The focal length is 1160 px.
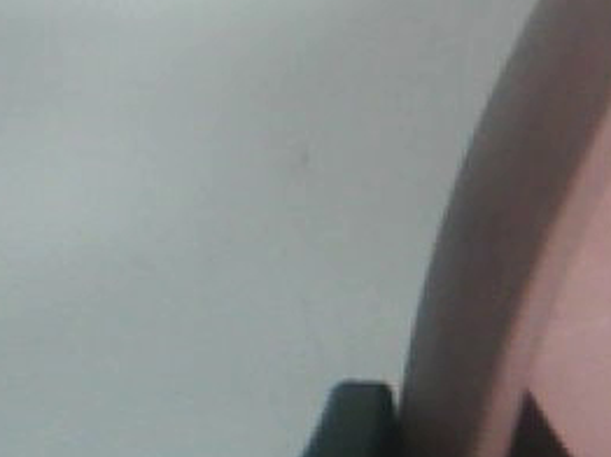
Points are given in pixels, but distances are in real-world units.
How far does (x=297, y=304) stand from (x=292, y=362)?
1.4 cm

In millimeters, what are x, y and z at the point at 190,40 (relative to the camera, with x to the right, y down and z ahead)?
(-22, -36, 225)

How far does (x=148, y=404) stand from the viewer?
0.822ft

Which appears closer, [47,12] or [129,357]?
[47,12]

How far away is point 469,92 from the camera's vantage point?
25.5cm

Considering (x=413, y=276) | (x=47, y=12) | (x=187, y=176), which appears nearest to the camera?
(x=47, y=12)

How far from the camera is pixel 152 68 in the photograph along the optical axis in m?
0.22

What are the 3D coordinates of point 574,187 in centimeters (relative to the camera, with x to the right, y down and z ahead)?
(1.8, -0.3, 7.8)

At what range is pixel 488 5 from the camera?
24.8 cm

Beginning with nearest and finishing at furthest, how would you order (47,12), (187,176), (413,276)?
(47,12)
(187,176)
(413,276)

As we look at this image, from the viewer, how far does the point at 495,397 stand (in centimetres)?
8.5

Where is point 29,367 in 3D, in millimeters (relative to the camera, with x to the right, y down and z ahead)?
(-53, 27, 236)

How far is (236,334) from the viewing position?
25.3cm

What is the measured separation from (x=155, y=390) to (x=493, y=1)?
110 millimetres

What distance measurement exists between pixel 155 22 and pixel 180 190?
3.5cm

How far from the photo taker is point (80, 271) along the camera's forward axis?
0.765 feet

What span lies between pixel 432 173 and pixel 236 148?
0.05m

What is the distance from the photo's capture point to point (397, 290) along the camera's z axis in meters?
0.27

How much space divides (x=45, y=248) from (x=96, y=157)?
0.02 metres

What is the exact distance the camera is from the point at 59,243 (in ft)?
0.75

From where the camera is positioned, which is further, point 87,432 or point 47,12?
point 87,432

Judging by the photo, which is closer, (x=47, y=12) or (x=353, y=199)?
(x=47, y=12)

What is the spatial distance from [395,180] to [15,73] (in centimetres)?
8.4
